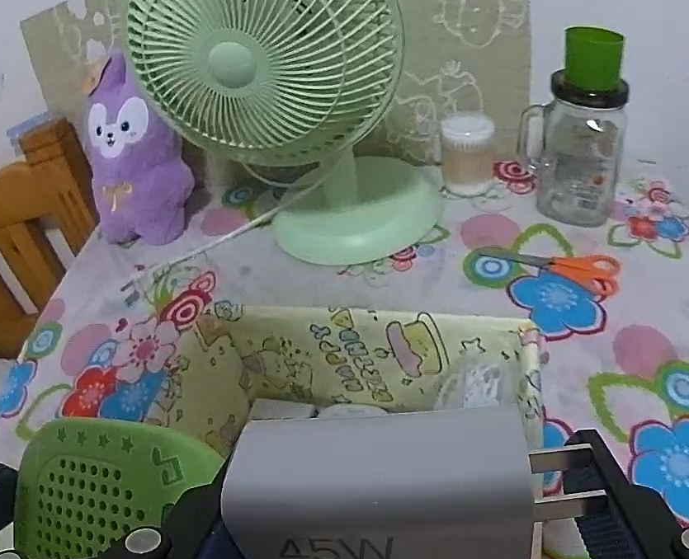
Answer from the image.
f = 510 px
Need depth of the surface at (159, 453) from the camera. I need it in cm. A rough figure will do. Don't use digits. Twelve centimetres.
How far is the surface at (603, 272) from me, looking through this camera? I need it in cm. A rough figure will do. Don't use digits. Forty centimetres.
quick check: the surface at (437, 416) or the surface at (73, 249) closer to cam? The surface at (437, 416).
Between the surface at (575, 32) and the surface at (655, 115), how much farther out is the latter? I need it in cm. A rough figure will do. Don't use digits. Fourteen centimetres.
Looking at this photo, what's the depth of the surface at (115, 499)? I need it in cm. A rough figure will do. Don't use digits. Twelve centimetres.
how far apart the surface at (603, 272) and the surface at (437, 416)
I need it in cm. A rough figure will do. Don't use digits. Thirty-eight centimetres.
